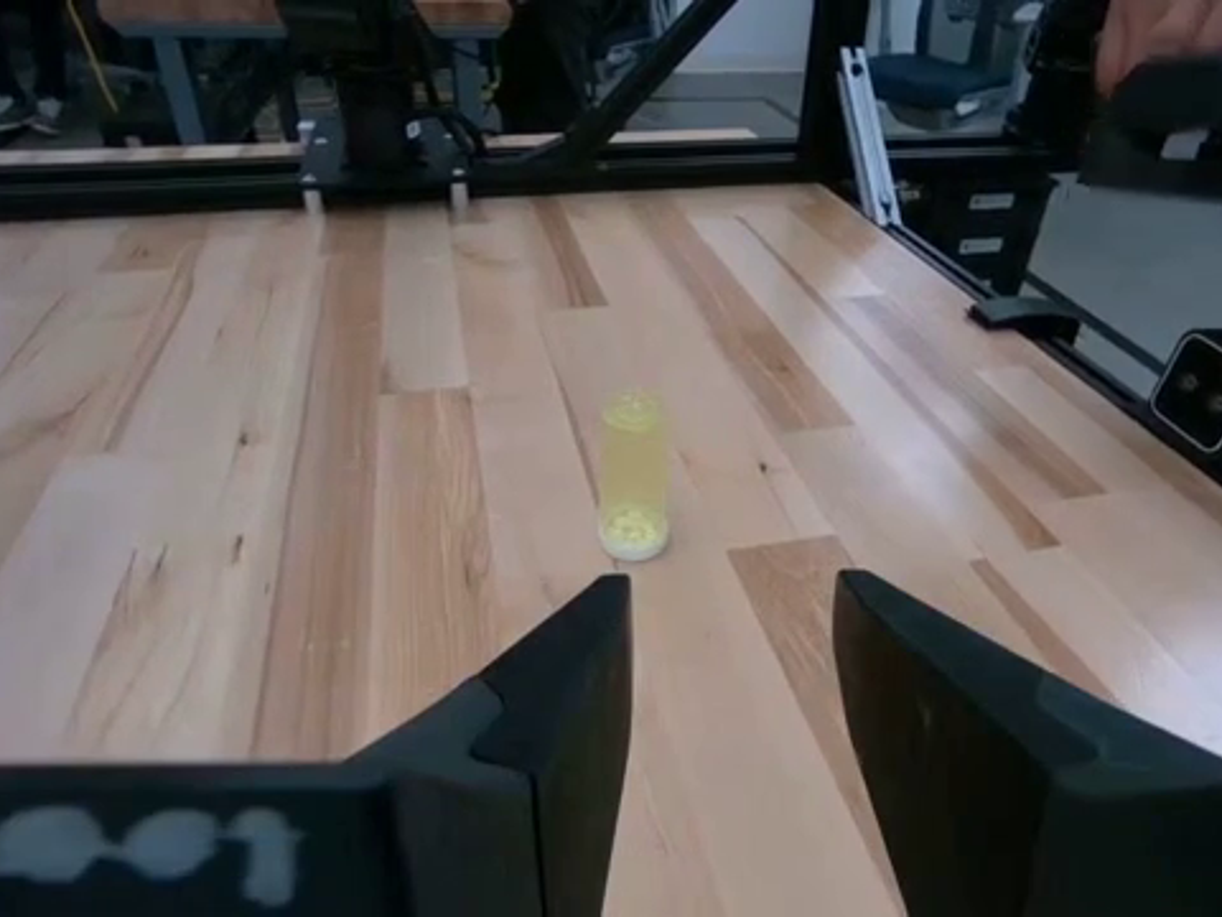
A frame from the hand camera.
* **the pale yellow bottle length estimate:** 6.4 cm
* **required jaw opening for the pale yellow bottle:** 2.5 cm
